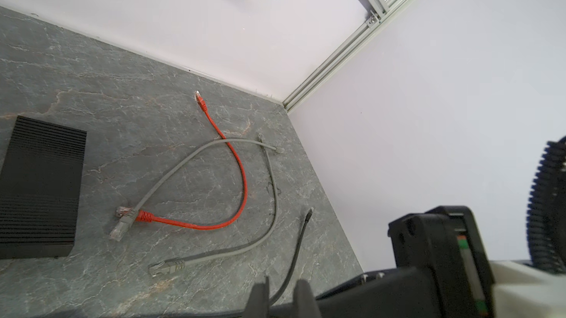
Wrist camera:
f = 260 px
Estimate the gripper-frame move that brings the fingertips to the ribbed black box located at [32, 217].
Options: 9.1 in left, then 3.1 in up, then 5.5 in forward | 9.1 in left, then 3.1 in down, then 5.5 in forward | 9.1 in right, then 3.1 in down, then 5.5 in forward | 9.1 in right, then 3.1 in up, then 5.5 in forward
9.1 in left, then 3.1 in down, then 5.5 in forward
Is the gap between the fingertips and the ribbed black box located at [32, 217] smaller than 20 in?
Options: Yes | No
Yes
